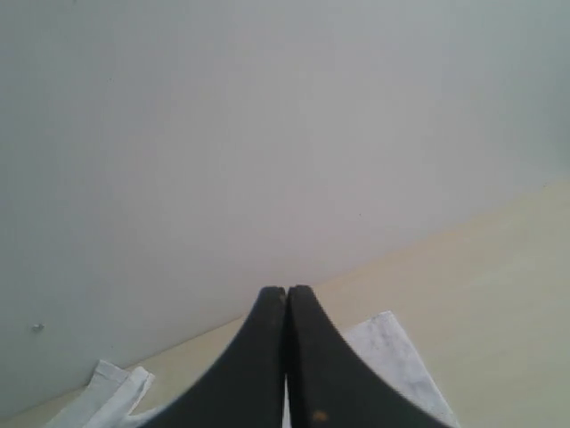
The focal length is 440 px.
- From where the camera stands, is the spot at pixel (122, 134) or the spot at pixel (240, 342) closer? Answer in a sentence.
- The spot at pixel (240, 342) is closest.
